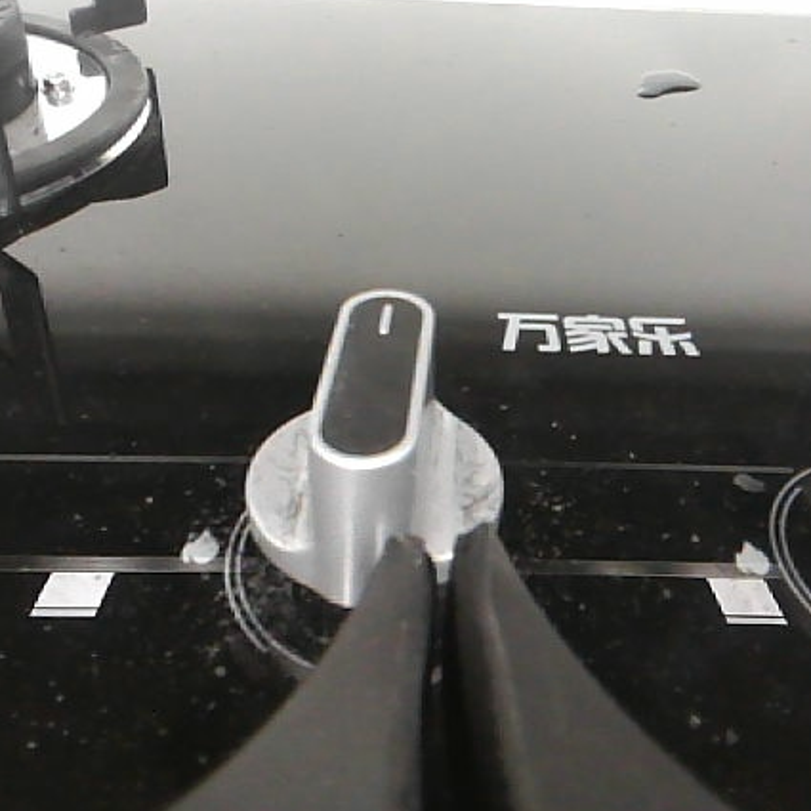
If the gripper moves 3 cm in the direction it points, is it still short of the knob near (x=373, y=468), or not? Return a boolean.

false

